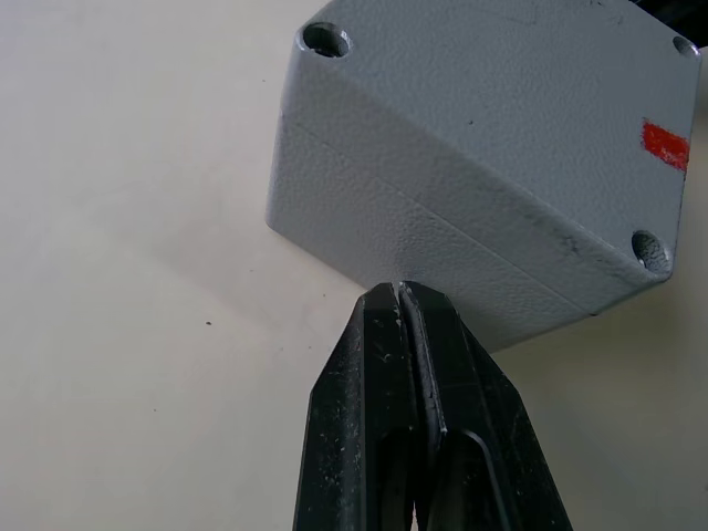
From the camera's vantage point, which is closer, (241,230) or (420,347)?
(420,347)

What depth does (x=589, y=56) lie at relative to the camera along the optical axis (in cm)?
8.5

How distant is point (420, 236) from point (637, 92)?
53 mm

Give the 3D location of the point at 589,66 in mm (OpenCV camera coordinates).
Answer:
(46, -39, 84)

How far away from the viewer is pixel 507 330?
0.295 ft

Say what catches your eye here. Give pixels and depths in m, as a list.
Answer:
- lid (498, 100): 0.071 m

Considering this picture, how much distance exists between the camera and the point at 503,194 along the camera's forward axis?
2.61 inches

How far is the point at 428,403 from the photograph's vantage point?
0.062m

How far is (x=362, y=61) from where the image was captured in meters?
0.064

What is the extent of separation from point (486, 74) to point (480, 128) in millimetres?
13

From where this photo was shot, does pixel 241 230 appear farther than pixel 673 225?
Yes

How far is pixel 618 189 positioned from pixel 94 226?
0.110m

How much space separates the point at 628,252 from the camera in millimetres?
66

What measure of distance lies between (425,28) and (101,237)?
8.4cm

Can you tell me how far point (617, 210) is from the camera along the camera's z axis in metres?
0.069

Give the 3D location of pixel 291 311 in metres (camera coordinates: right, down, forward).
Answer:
(-0.015, 0.011, 0.106)

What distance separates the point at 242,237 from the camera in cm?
11.0
